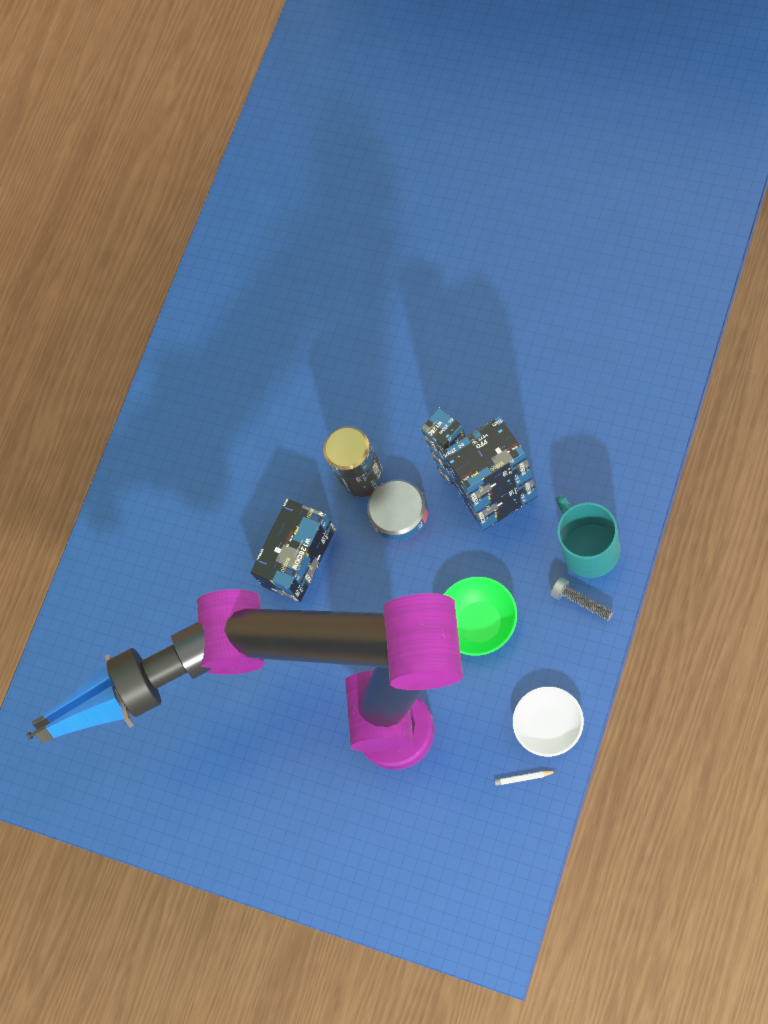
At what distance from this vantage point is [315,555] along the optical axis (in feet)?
7.63

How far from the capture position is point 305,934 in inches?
113.70

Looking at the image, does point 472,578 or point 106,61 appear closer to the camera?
point 472,578

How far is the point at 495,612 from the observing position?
2277 mm

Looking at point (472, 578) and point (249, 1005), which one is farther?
point (249, 1005)

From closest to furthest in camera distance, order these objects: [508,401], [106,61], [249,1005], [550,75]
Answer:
[508,401] → [550,75] → [249,1005] → [106,61]

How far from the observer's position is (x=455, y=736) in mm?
2233

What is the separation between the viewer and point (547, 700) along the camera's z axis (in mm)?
2217

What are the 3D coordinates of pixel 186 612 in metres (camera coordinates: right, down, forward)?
(-0.291, 0.148, 2.368)

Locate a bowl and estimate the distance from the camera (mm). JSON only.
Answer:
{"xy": [548, 721], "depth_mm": 2212}

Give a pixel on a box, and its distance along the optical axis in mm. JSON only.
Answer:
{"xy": [293, 550], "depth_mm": 2291}

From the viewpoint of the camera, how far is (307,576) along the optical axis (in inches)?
91.59

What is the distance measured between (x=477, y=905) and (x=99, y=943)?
1.06m

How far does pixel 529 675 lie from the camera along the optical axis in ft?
7.36

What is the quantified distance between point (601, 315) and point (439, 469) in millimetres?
344

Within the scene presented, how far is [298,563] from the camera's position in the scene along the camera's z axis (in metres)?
2.28

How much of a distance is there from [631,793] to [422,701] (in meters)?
0.78

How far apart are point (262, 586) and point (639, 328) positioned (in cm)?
67.5

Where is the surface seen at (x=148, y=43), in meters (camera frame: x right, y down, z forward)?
(-0.528, -1.050, 3.607)
